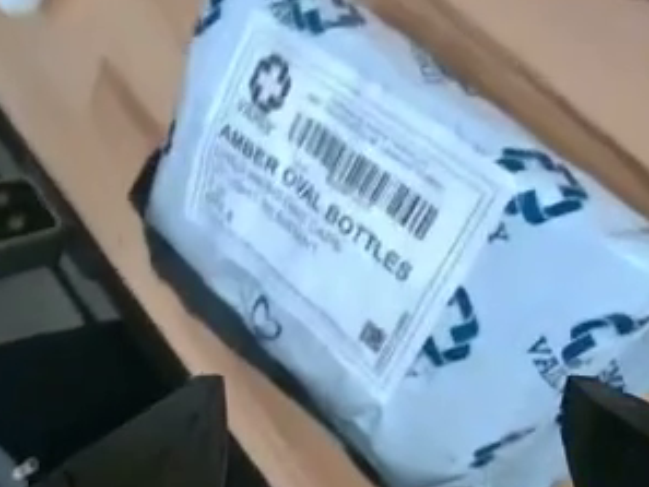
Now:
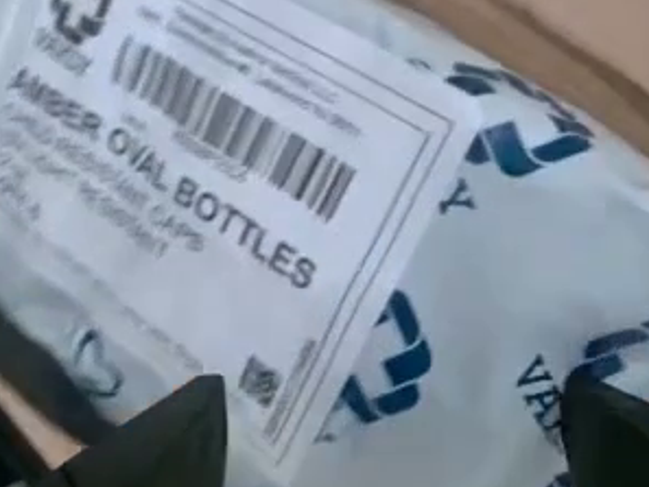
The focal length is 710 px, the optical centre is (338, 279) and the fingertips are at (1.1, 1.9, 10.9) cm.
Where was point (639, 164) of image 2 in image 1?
[611, 219]
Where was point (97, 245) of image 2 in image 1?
[270, 242]
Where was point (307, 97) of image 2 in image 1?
[411, 162]
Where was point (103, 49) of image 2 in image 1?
[283, 118]
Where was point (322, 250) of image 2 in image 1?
[416, 258]
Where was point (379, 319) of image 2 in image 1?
[448, 303]
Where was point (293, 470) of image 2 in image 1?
[391, 393]
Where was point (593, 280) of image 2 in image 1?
[577, 290]
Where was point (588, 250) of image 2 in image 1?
[575, 271]
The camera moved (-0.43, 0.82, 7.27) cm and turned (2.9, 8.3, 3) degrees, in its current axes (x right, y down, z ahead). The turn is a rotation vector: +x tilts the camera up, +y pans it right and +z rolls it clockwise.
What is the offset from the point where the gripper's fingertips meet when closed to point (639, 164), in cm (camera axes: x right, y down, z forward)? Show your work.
Same point in image 1: (611, 219)
Lens distortion: small
With the camera's turn undone = (611, 219) rotated by (-2.9, -8.3, -3) degrees = (495, 246)
Parallax in x = 495 - 639 = -144 px
Pixels from centre = 495 - 338 = 157 px
Depth = (focal length * move right - pixels from centre * move ahead) / parallax = (710 * (-0.43) - 157 * 7.27) / (-144) = (-305.3 - 1141.39) / (-144) = -1446.69 / (-144) = 10.0 cm
Right of the camera = (x - centre x) * depth / focal length = (639 - 338) * 10.0 / 710 = 4.2 cm
Down from the camera = (y - centre y) * depth / focal length = (164 - 279) * 10.0 / 710 = -1.6 cm
Offset = (right, down, depth) - fingertips = (4.2, -1.6, 10.0) - (1.1, 1.9, 10.9) = (3.1, -3.5, -0.9) cm
Between the fingers? no
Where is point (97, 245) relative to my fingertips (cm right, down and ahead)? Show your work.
Same point in image 1: (270, 242)
Lens distortion: small
With the camera's turn undone = (270, 242) rotated by (-2.9, -8.3, -3) degrees = (163, 284)
Parallax in x = 163 - 97 = 66 px
Pixels from centre = 163 - 338 = -175 px
Depth = (focal length * move right - pixels from centre * move ahead) / parallax = (710 * (-0.43) - (-175) * 7.27) / 66 = (-305.3 - (-1272.25)) / 66 = 966.95 / 66 = 14.7 cm
Right of the camera = (x - centre x) * depth / focal length = (97 - 338) * 14.7 / 710 = -5.0 cm
Down from the camera = (y - centre y) * depth / focal length = (245 - 279) * 14.7 / 710 = -0.7 cm
Offset = (right, down, depth) - fingertips = (-5.0, -0.7, 14.7) - (1.1, 1.9, 10.9) = (-6.1, -2.6, 3.8) cm
Between the fingers? no
